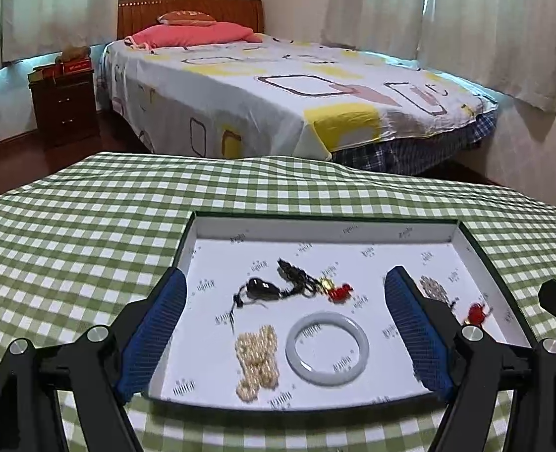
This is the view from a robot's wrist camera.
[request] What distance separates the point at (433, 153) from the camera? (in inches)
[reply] 37.9
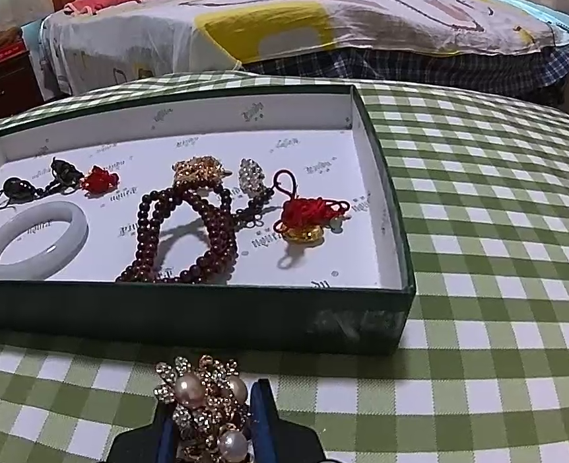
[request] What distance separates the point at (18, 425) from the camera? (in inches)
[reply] 4.7
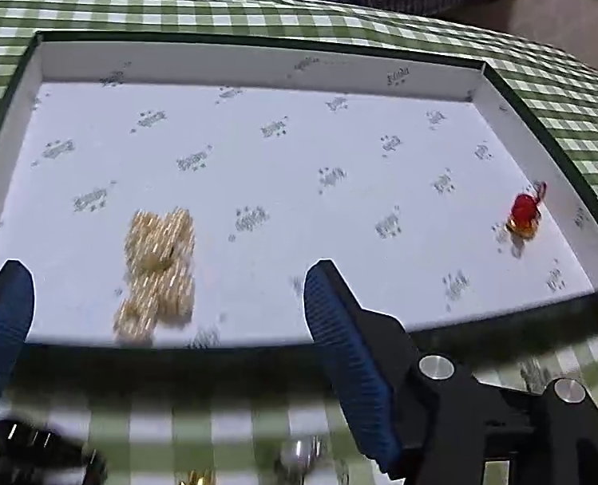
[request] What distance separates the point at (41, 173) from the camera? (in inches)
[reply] 8.7
